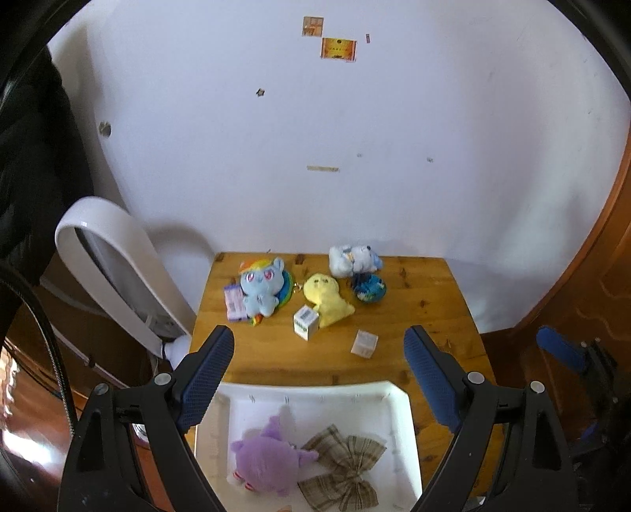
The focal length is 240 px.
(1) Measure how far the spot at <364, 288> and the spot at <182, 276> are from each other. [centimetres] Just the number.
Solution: 47.6
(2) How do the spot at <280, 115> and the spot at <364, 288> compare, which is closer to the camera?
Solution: spot at <280, 115>
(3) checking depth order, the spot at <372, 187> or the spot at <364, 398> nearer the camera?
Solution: spot at <364, 398>
